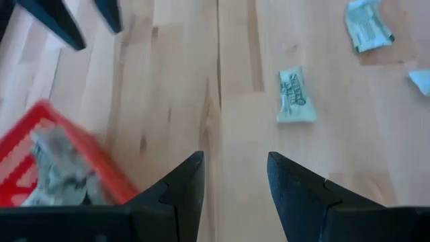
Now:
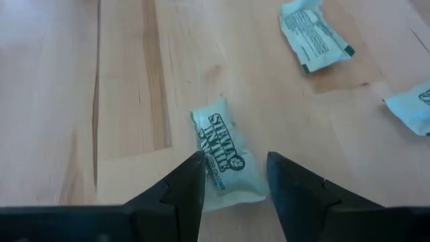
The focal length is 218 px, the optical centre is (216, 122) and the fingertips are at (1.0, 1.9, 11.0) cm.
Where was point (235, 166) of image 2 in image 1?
[299, 103]
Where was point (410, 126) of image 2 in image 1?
[423, 90]
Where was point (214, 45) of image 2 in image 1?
[294, 31]
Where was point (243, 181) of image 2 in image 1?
[303, 110]
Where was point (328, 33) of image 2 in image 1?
[379, 25]
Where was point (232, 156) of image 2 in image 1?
[299, 98]
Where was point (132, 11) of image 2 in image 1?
[239, 4]
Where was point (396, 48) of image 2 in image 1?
out of view
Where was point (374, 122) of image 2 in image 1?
[401, 89]
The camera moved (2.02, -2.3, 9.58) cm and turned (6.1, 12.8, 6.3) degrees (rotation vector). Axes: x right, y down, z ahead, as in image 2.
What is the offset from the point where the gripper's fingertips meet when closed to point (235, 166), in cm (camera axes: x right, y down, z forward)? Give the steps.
Match in image 1: (299, 103)
Lens distortion: small
Without the rotation = (299, 103) rotated by (-6.1, -12.8, -6.3) degrees = (245, 121)
Shift in y = 121 − 166 = -45 px
Pixels from centre = 121 − 122 = -1 px
Depth = (focal length × move down − pixels from centre × move ahead) ÷ shift = (218 × (-2.3) − (-1) × 9.58) ÷ (-45) = (-501.4 − (-9.58)) ÷ (-45) = -491.82 ÷ (-45) = 10.9 cm
Right of the camera = (x − centre x) × depth ÷ focal length = (235 − 216) × 10.9 ÷ 218 = 0.9 cm
Down from the camera = (y − centre y) × depth ÷ focal length = (166 − 122) × 10.9 ÷ 218 = 2.2 cm
Offset = (right, down, depth) − fingertips = (0.9, 2.2, 10.9) − (1.0, 1.9, 11.0) = (-0.1, 0.3, -0.1) cm
If I closed now, would that point be between the fingertips? yes
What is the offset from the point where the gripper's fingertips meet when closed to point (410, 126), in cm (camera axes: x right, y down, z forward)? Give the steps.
Match in image 1: (423, 90)
Lens distortion: small
Without the rotation = (423, 90) rotated by (-6.1, -12.8, -6.3) degrees = (341, 100)
Shift in x = 341 − 410 = -69 px
Pixels from centre = 341 − 216 = 125 px
Depth = (focal length × move right − pixels from centre × move ahead) ÷ shift = (218 × 2.02 − 125 × 9.58) ÷ (-69) = (440.36 − 1197.5) ÷ (-69) = -757.14 ÷ (-69) = 11.0 cm
Right of the camera = (x − centre x) × depth ÷ focal length = (410 − 216) × 11.0 ÷ 218 = 9.8 cm
Down from the camera = (y − centre y) × depth ÷ focal length = (126 − 122) × 11.0 ÷ 218 = 0.2 cm
Offset = (right, down, depth) − fingertips = (9.8, 0.2, 11.0) − (1.0, 1.9, 11.0) = (8.8, -1.7, 0.0) cm
If I closed now, would that point be between the fingertips? no
